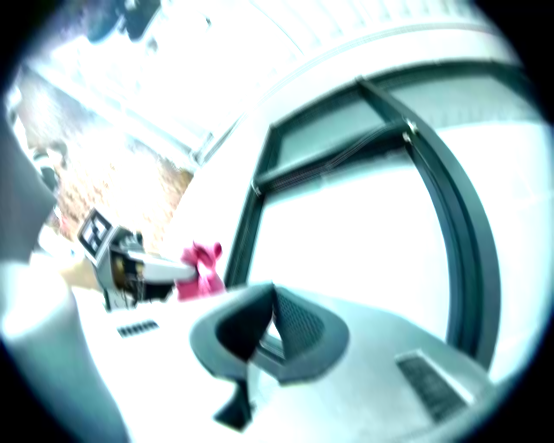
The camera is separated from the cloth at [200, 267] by 16.9 cm.
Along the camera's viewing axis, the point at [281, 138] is 125.0 cm out.
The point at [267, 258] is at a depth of 61.8 cm.
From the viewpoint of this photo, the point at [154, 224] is 122.3 cm away.
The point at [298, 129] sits 110.8 cm from the camera.
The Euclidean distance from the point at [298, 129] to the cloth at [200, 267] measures 136.2 cm.
